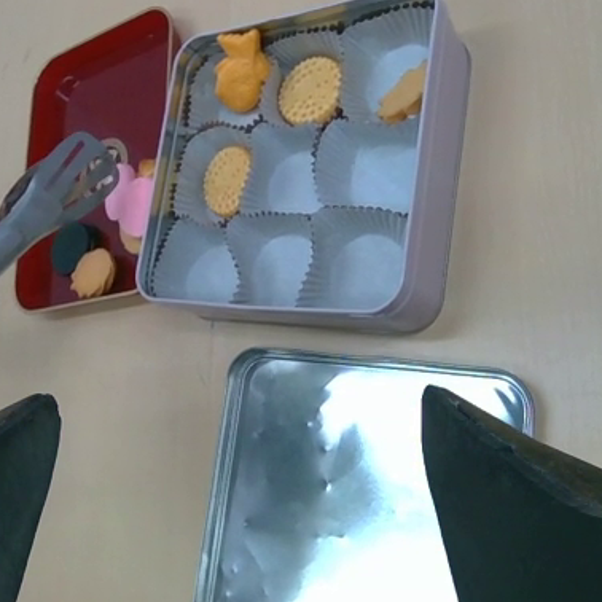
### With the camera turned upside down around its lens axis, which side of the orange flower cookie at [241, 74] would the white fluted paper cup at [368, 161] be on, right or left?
Left

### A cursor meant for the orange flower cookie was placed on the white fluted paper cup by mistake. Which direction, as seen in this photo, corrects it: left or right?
Left

